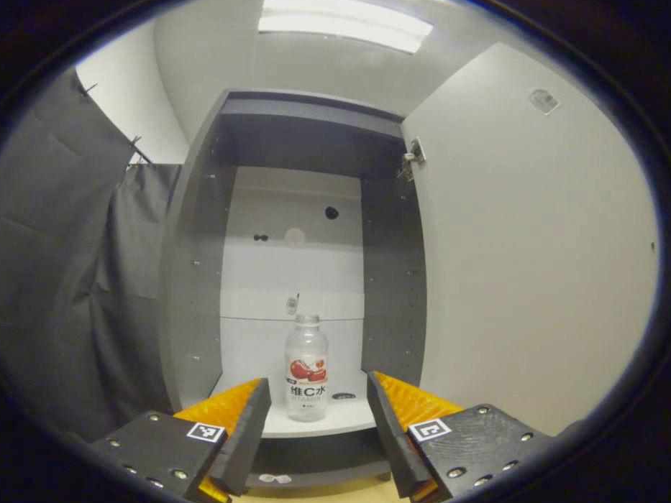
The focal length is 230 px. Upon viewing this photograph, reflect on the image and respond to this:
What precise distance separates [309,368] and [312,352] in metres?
0.027

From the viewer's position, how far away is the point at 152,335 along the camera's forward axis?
1.872ft

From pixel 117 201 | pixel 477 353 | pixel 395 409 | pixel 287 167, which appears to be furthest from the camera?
pixel 117 201

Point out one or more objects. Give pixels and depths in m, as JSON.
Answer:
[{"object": "cabinet", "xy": [189, 282], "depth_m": 0.255}]

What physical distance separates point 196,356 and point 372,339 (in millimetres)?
367

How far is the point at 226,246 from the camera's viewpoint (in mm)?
480

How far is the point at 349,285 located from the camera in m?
0.551

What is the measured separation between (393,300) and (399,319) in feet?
0.153

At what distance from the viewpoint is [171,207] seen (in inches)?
8.30

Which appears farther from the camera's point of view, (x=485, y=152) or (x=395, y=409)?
(x=485, y=152)

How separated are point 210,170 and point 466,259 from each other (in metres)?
0.393

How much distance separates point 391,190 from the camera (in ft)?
1.499

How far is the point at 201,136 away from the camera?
9.60 inches

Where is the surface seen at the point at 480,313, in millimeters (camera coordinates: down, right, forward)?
(79, 171, 220)

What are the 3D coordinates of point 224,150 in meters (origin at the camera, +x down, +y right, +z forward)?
(-0.224, -0.206, 0.365)

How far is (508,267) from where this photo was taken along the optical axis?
0.193 meters

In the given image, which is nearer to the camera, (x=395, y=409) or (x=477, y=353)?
(x=395, y=409)

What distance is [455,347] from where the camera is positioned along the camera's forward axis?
0.243 m
